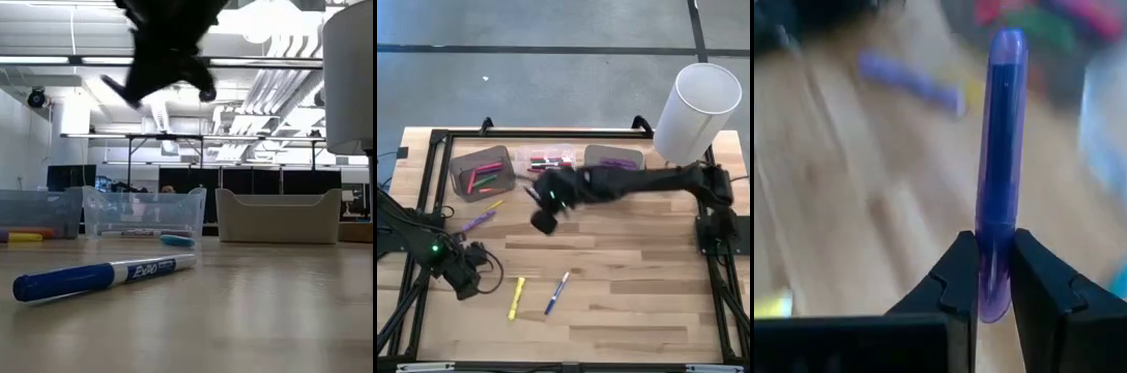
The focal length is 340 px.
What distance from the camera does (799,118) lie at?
35.2 centimetres

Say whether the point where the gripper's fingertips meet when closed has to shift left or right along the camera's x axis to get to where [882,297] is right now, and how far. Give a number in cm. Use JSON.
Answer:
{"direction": "left", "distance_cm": 6.4}

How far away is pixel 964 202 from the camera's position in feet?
0.955

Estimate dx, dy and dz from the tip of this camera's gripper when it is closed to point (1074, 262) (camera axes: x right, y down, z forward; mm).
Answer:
(89, 41, 151)

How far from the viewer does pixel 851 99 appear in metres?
0.348

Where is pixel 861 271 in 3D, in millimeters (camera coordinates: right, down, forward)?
(-66, 72, 289)

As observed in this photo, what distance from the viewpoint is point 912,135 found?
32.2 cm

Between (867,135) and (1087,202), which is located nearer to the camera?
(1087,202)

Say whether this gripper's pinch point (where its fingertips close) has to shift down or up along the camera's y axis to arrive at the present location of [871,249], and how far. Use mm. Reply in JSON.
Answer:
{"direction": "down", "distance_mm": 35}

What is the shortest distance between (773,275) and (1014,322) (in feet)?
0.692

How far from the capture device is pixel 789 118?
0.354 m

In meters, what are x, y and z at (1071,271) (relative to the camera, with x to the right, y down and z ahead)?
(0.029, 0.019, 0.073)

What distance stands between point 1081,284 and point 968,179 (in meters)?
0.231

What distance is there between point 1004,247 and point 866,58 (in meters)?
0.318

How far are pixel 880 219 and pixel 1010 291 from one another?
0.219 metres

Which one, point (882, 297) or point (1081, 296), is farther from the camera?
point (882, 297)

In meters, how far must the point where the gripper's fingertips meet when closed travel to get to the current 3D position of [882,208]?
0.208

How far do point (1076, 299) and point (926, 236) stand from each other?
0.757ft

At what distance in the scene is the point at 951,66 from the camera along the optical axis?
33.9 cm

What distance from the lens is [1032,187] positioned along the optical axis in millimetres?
283

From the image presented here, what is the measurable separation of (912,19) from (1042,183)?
0.759ft

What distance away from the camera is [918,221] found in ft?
0.963

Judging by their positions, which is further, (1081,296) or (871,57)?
(871,57)

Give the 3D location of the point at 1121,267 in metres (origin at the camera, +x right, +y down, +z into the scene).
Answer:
(0.140, 0.063, 0.250)

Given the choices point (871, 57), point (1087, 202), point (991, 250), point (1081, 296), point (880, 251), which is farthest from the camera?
point (871, 57)

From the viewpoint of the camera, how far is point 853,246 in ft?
0.978

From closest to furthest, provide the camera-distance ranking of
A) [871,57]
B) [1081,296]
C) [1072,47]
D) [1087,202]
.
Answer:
[1081,296] → [1087,202] → [1072,47] → [871,57]
